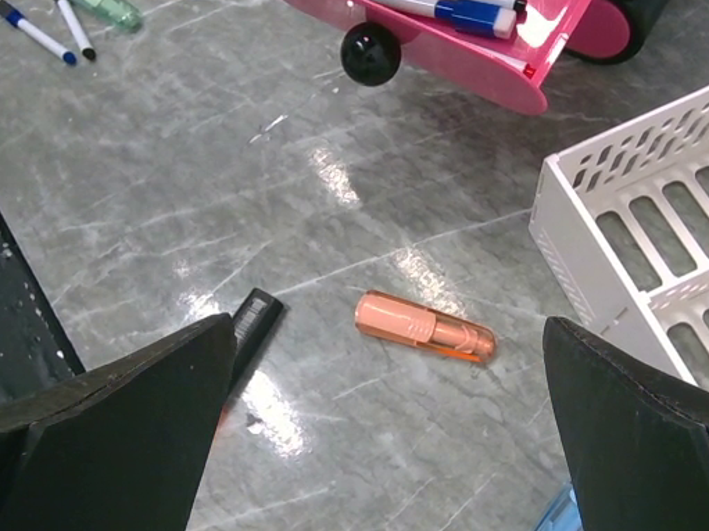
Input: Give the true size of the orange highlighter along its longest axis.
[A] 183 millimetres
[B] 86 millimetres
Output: B
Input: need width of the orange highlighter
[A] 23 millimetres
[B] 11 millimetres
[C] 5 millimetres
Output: A
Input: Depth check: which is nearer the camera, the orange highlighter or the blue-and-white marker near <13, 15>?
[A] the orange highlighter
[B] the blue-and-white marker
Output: A
